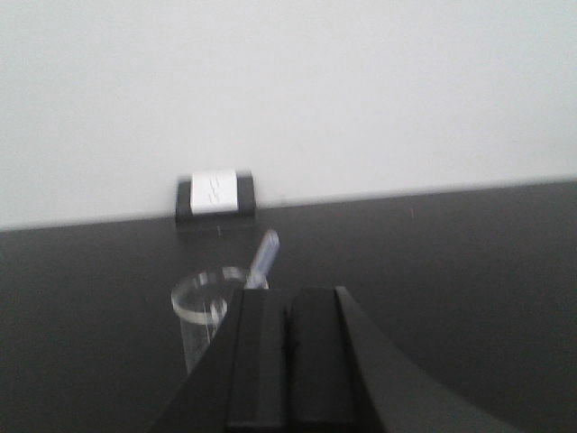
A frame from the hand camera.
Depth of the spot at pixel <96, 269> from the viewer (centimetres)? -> 65.9 centimetres.
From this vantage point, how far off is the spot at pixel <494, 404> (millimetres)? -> About 349 millimetres.
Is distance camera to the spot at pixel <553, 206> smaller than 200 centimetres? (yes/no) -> Yes.
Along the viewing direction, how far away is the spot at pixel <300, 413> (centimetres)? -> Its depth is about 7.6 centimetres.
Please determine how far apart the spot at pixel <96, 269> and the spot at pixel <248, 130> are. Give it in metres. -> About 0.381 metres.
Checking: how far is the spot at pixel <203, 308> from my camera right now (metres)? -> Depth: 0.384 metres.
